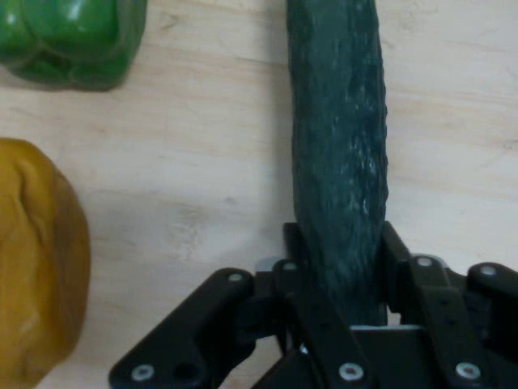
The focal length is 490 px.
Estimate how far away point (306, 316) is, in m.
0.115
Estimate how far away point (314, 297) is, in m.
0.124
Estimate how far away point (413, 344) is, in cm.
11.2
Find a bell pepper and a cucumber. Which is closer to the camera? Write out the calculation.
Bell pepper: at (78, 44), depth: about 19.2 cm
Cucumber: at (341, 192), depth: about 17.1 cm
Compare the depths: 17.1 < 19.2
Closer to the camera: cucumber
